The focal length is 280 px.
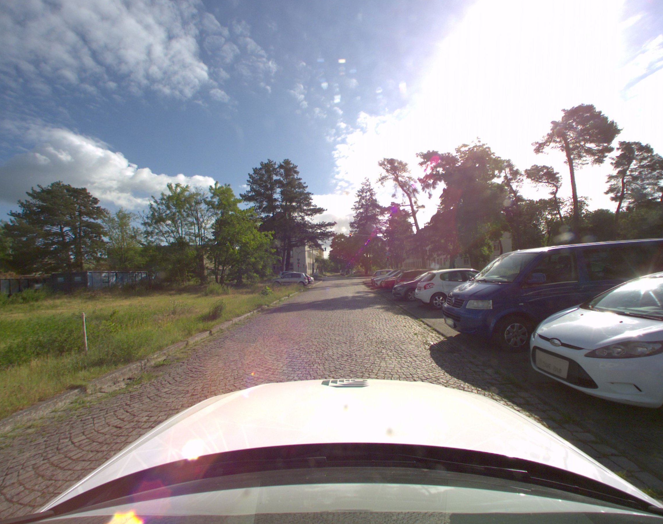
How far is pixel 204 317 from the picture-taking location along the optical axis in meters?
8.92

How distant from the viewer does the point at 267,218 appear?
152 feet

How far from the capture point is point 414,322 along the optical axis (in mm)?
8252

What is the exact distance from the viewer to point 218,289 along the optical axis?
19.3m

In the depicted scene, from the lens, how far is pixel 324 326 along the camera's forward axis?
7.66 meters

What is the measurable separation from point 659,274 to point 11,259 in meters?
81.3

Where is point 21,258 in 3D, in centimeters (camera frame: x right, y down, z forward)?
(-4756, -53, 4487)

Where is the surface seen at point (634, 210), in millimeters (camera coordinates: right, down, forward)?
(52157, -8709, 46824)

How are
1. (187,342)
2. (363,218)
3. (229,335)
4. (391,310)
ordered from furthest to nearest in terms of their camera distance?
(363,218)
(391,310)
(229,335)
(187,342)

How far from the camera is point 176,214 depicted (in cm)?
2822

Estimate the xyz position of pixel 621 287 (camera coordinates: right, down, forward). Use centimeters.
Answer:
(429, 37, 399)

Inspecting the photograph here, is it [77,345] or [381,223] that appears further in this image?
[381,223]

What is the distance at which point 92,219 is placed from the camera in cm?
5649

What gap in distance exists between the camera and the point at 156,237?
25.7 meters

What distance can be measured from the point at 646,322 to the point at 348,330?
16.7ft

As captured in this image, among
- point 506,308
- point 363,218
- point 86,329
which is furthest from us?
point 363,218

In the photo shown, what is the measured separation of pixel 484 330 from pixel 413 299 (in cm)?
833

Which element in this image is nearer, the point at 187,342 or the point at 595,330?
the point at 595,330

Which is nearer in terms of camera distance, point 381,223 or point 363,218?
point 381,223

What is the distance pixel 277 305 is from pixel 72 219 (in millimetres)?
56842

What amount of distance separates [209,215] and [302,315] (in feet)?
65.1

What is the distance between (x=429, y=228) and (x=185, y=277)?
25.1 m

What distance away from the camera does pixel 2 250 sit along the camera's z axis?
173 feet
